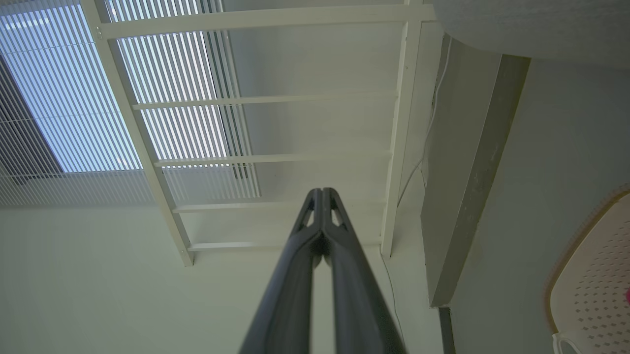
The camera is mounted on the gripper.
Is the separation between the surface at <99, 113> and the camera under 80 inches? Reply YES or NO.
YES
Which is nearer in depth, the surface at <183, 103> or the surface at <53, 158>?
The surface at <183, 103>
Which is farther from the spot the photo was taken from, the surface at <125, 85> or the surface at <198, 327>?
The surface at <198, 327>
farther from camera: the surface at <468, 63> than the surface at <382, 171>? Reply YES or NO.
NO
